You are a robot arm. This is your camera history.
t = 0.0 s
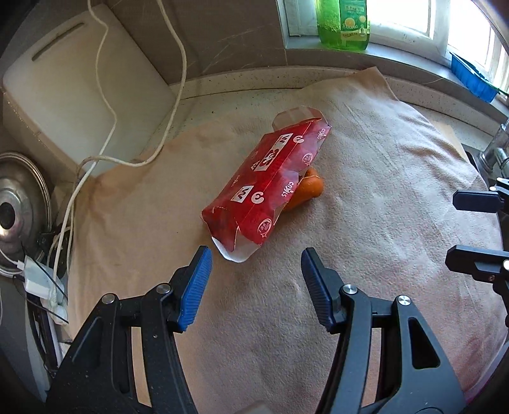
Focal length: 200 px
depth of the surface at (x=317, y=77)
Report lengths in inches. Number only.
12.0
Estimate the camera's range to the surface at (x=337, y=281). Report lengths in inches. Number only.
3.2
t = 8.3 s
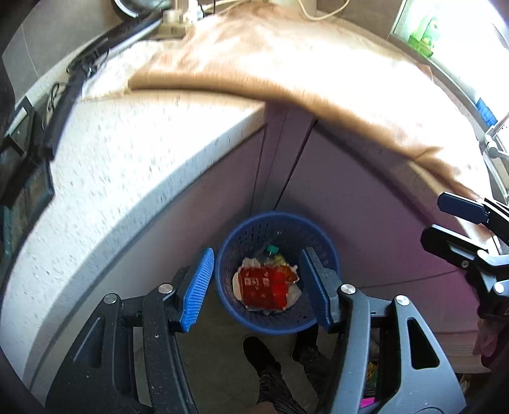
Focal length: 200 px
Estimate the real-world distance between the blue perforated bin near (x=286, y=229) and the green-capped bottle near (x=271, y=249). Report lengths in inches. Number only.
3.9
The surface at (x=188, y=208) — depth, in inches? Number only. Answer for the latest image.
9.1
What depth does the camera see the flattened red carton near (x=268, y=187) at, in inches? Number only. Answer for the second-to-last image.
5.8
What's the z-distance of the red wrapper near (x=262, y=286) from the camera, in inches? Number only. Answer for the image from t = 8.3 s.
18.9
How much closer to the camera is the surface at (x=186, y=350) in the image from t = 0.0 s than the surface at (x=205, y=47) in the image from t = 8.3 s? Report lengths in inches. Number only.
2.1
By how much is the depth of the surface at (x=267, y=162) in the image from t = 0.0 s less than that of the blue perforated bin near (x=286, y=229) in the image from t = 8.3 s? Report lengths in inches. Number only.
10.9
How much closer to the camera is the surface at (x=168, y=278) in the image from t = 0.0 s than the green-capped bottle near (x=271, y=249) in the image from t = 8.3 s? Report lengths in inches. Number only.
12.9
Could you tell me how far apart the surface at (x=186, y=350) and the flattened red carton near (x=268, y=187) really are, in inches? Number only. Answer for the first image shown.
7.0
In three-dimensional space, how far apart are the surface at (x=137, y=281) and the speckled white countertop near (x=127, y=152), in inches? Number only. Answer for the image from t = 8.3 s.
7.1
